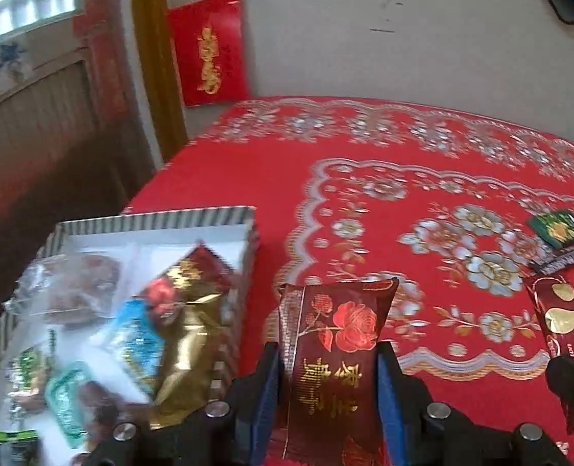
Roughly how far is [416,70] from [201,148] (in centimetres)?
45.2

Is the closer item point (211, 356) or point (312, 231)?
point (211, 356)

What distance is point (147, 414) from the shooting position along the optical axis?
131mm

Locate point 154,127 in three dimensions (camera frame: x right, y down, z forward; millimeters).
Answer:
(-303, -243, 643)

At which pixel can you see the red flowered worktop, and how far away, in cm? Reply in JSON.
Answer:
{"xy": [431, 180], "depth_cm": 34.4}

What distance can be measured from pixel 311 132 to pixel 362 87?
23.9 cm

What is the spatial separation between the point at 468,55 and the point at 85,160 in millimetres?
772

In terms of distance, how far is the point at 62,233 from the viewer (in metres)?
0.276

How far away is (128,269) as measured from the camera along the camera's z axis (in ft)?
0.828

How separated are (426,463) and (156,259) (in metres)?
0.262

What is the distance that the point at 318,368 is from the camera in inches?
3.93

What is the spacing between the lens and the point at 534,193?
1.067 ft

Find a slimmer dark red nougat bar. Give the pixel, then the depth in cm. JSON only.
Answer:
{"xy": [557, 319], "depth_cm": 10.0}

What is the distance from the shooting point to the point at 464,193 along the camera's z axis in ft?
1.062

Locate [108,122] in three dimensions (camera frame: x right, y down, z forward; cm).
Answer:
(-36.4, -23.2, 53.4)

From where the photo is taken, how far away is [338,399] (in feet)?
0.310

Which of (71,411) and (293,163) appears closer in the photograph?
(71,411)

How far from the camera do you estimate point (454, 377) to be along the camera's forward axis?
164 millimetres

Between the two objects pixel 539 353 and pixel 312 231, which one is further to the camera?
pixel 312 231

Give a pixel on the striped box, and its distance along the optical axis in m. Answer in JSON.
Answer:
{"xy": [238, 214], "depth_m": 0.257}

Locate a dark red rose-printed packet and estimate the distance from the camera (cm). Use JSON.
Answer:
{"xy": [334, 370], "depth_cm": 9.9}
